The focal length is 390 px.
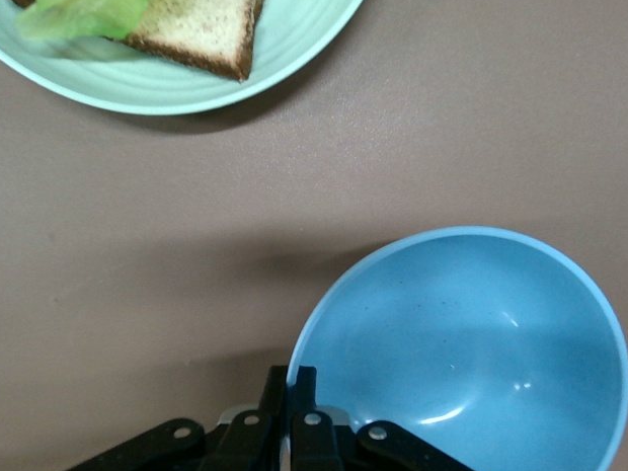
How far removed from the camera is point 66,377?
201 mm

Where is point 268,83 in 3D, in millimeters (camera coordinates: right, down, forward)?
(-18, -61, 158)

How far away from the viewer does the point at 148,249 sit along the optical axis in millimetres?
194

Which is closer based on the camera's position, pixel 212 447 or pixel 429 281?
pixel 212 447

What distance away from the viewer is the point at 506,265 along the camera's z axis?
148 mm

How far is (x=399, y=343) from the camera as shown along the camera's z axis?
0.594 feet

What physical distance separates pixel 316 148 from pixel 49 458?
0.704ft

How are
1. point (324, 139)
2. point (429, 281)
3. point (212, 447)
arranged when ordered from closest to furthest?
point (212, 447), point (429, 281), point (324, 139)

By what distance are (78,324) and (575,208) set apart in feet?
0.840

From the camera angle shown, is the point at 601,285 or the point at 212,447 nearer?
the point at 212,447

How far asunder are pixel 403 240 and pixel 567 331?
0.075 metres

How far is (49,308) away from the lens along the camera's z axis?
19.7cm

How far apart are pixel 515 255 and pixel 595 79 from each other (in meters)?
0.111

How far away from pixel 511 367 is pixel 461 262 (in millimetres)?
58

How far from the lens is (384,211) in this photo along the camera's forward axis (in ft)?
0.628

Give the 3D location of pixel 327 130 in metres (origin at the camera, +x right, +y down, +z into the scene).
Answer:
(0.007, -0.050, 0.188)

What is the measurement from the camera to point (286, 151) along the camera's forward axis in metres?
0.189

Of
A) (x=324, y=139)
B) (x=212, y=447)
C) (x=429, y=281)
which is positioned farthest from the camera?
(x=324, y=139)

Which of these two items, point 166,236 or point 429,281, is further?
point 166,236

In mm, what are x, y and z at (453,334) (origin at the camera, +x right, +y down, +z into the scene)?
(64, 46, 179)

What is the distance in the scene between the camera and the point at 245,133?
7.39 inches

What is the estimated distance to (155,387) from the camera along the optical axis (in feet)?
0.660

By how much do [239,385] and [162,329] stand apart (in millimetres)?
48
